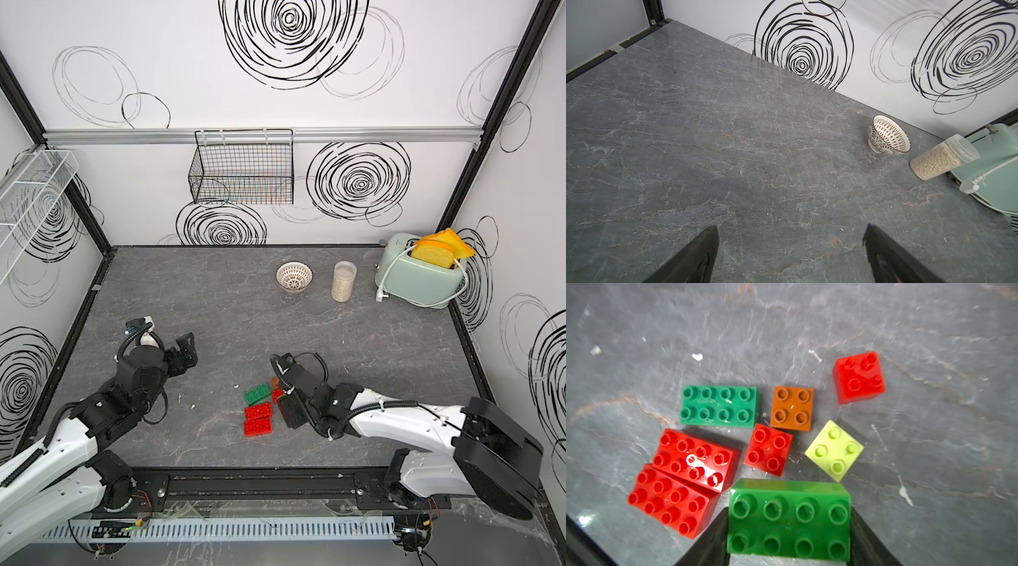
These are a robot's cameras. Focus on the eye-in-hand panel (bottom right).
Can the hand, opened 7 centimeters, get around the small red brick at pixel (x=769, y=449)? yes
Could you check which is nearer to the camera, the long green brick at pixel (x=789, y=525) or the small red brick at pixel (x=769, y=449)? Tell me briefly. The long green brick is nearer the lens.
